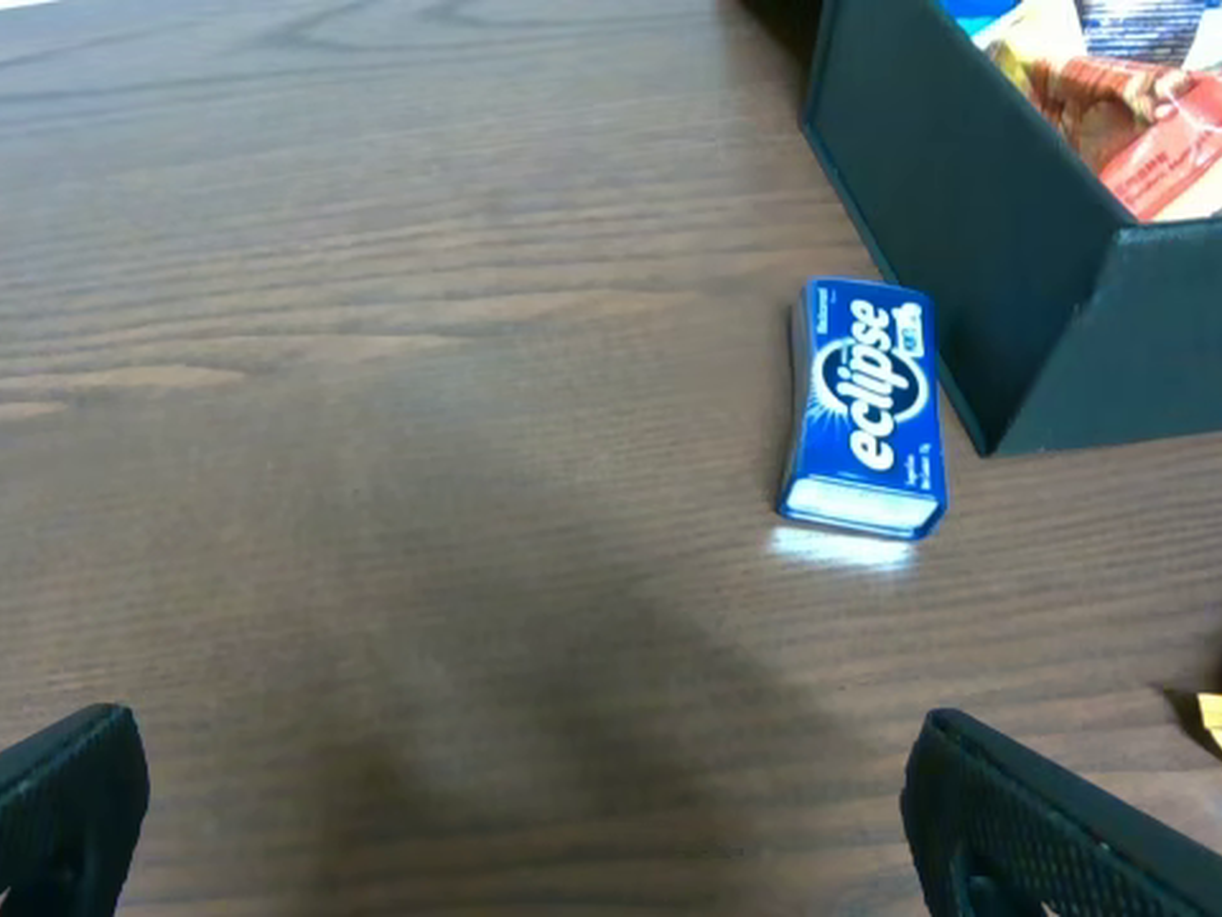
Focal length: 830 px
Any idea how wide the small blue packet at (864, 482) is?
My estimate is 4 centimetres.
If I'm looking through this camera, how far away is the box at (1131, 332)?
I'd say 20 centimetres.
